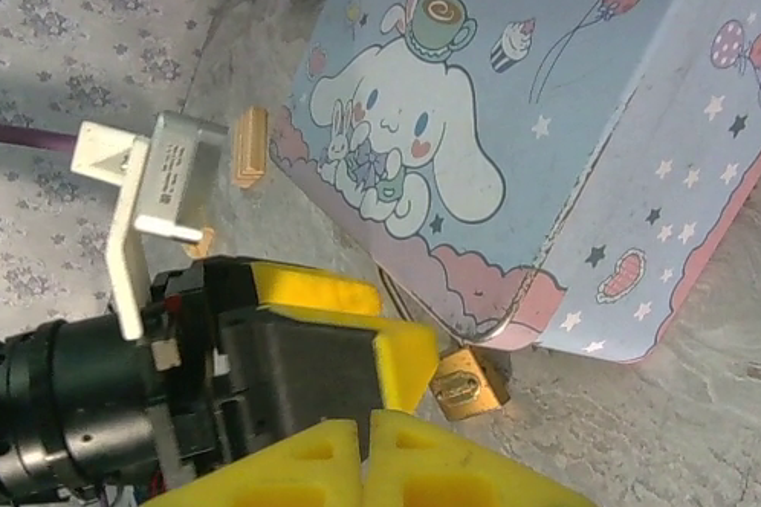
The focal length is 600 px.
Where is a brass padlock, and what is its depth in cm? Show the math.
Position in the image: (466, 387)
Edges: (451, 353), (481, 413)
Apparent size = √((481 - 451)² + (413 - 353)²) = 67 px
True size ≈ 2.5 cm
Depth = focal length × true size / apparent size = 600 × 2.5 / 67 = 22.4 cm
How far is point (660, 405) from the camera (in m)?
0.182
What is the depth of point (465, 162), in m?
0.171
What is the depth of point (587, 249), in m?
0.149
